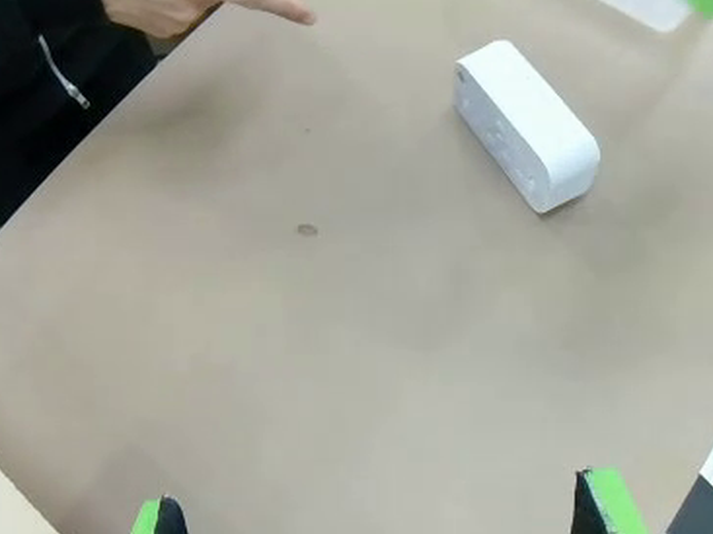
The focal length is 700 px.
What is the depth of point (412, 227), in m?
0.559
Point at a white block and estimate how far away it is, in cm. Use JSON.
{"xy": [526, 121], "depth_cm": 50.0}
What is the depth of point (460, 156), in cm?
57.9
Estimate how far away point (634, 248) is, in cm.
53.1
